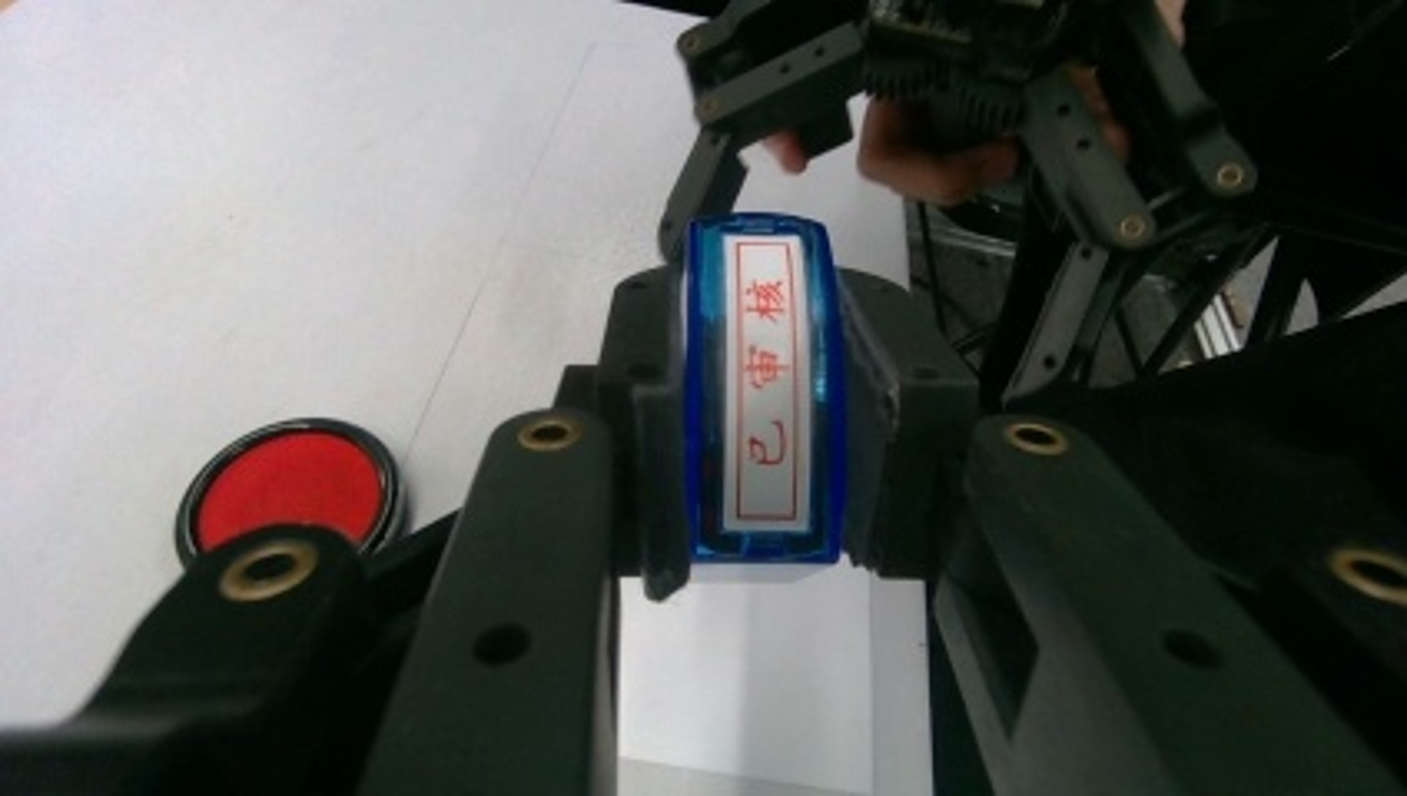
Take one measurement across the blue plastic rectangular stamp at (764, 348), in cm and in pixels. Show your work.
Real size ≈ 5.3 cm
Endpoints: (764, 217), (764, 562)
Apparent size = 562 − 217 = 345 px
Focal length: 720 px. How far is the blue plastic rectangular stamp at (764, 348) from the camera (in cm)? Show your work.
Distance from the camera = focal length × real size / apparent size = 720 × 5.3 / 345 = 11.1 cm
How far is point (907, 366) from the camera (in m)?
0.088
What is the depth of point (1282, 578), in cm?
6.4
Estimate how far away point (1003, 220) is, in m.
0.812
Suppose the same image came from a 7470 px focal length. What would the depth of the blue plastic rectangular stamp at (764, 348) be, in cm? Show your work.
Distance from the camera = focal length × real size / apparent size = 7470 × 5.3 / 345 = 114.8 cm
